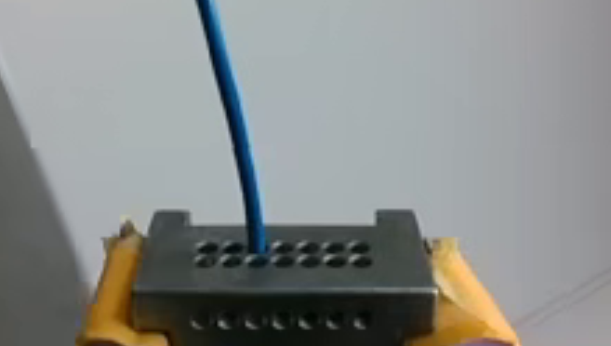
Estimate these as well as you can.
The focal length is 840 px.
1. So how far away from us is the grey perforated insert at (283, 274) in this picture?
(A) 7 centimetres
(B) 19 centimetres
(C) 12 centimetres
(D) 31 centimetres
C
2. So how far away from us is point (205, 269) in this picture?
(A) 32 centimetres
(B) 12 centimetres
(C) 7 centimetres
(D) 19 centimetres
B
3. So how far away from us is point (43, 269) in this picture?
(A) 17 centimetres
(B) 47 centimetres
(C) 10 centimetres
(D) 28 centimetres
D
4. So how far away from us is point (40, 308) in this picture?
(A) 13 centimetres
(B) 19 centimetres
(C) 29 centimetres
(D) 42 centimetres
C
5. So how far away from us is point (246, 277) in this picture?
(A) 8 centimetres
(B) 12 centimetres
B
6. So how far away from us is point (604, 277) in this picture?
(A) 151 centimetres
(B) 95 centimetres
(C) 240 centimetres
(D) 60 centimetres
A
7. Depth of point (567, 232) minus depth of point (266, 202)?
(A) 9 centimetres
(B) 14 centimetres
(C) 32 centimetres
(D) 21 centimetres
C
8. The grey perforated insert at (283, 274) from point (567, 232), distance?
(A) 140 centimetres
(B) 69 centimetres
A
